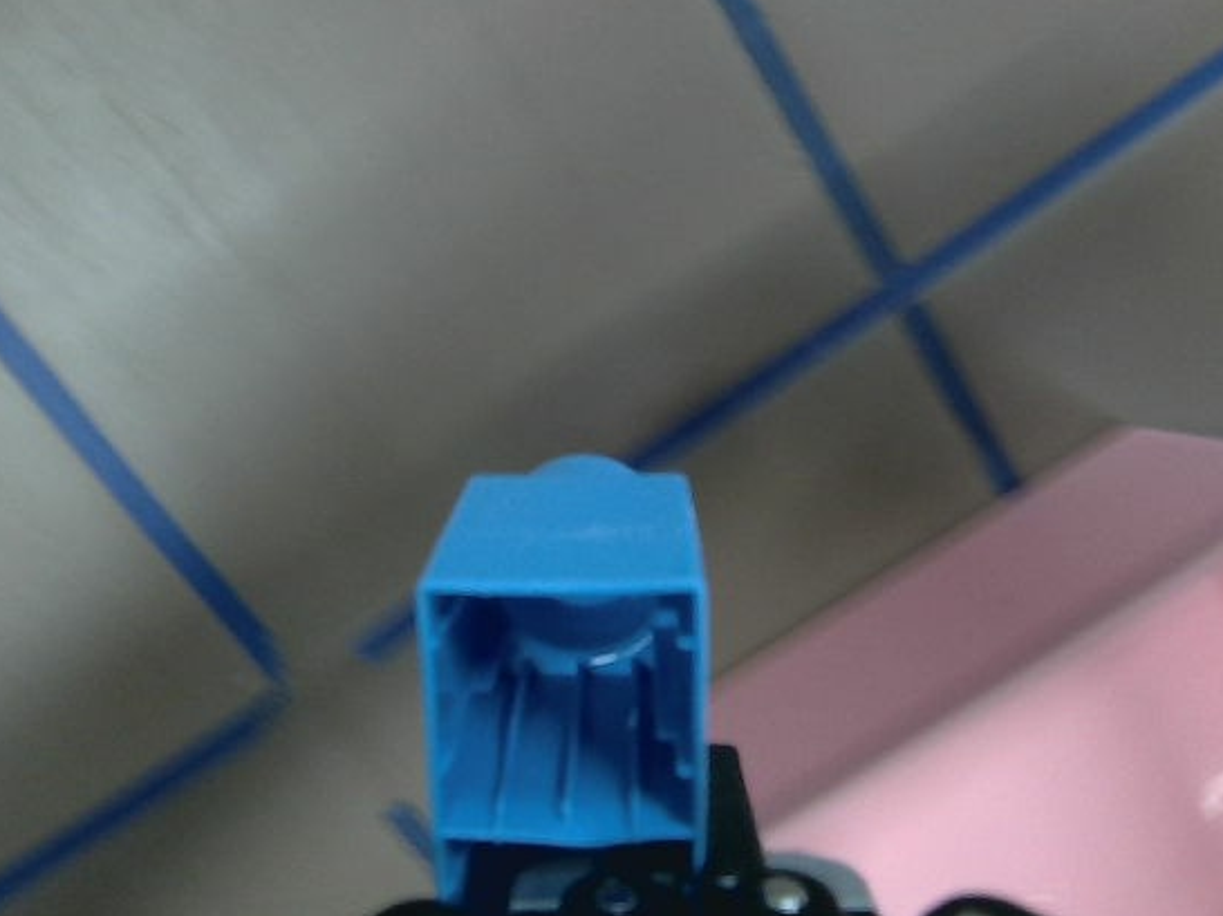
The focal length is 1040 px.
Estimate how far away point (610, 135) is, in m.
0.324
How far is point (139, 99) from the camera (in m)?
0.304
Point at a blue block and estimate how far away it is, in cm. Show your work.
Pixel: (563, 583)
Edge pixels: (424, 685), (706, 664)
Span in pixels = √((706 - 424)² + (685 - 664)²) = 283 px
Actual span ≈ 3.6 cm
Distance = focal length × actual span / span in pixels = 1040 × 3.6 / 283 = 13.2 cm
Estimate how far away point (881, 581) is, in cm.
36.2
